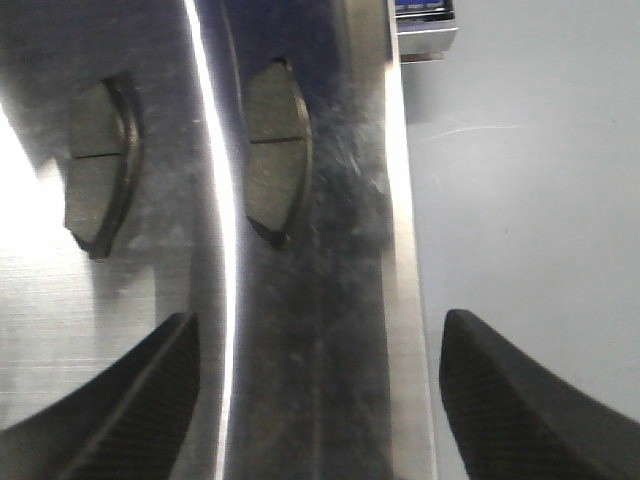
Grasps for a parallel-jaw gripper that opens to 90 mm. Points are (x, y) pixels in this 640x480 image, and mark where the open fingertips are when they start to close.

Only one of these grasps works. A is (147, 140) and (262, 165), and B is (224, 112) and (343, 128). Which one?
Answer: B

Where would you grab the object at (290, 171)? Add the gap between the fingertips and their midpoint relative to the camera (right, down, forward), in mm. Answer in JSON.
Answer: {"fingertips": [[230, 152], [336, 157]], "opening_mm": 63, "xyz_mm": [-22, -40, 286]}

